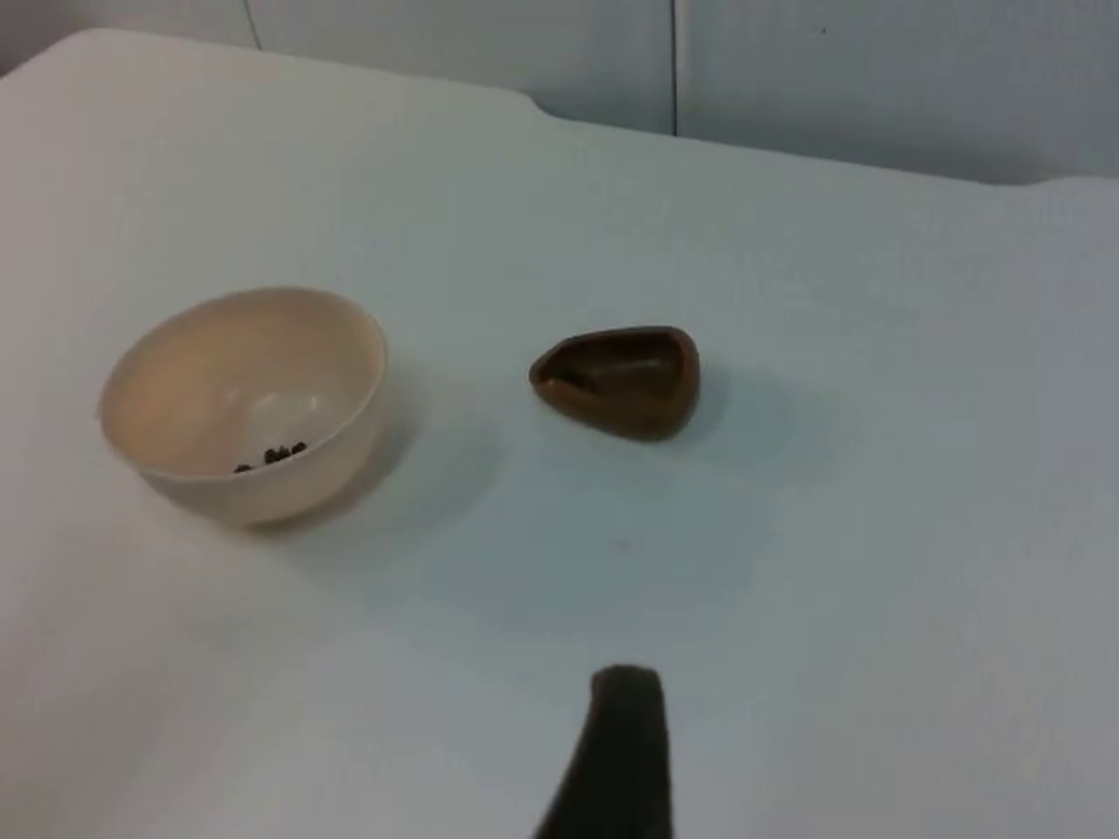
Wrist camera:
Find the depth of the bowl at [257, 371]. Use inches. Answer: Around 23.9 in
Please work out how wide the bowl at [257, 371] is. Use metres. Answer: Around 0.139 m
